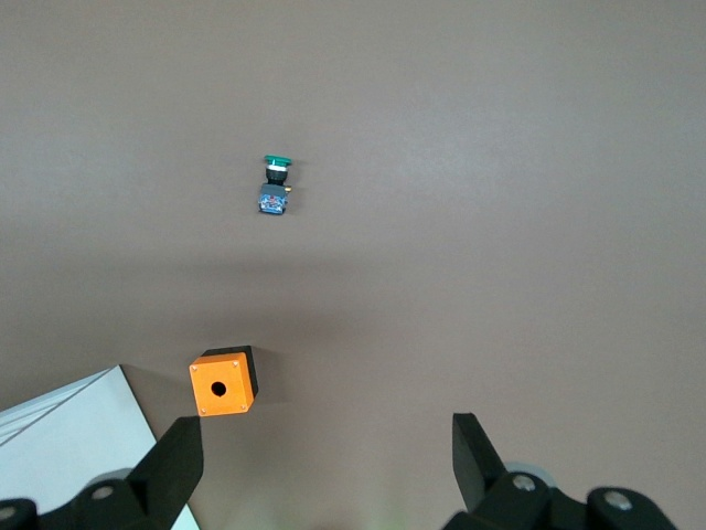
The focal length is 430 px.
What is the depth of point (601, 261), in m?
0.608
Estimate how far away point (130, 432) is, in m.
0.622
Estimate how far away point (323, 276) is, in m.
0.628
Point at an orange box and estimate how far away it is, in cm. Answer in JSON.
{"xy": [224, 380], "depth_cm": 59.4}
